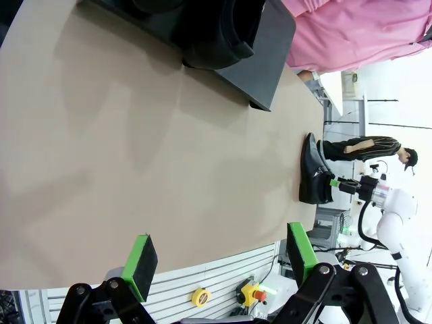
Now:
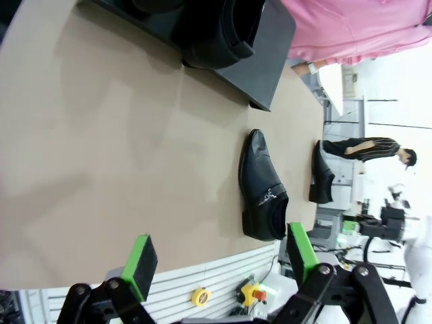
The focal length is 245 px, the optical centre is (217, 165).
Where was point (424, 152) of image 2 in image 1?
[425, 152]
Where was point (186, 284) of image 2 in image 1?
[186, 284]
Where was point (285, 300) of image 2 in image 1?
[285, 300]
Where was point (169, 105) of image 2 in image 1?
[169, 106]
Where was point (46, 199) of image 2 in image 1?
[46, 200]
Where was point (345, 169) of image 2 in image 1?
[345, 169]
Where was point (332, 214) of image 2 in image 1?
[332, 215]
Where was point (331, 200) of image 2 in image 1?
[330, 200]
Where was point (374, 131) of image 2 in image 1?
[375, 131]
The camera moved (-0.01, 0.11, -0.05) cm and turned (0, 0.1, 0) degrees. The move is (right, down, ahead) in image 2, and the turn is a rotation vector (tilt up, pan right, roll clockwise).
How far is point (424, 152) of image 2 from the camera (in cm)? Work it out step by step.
In image 1: (425, 152)
Lens distortion: too large to triangulate
Depth ≈ 264.6 cm
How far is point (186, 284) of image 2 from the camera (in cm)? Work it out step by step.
In image 1: (186, 284)
Lens distortion: too large to triangulate
Depth ≈ 65.3 cm
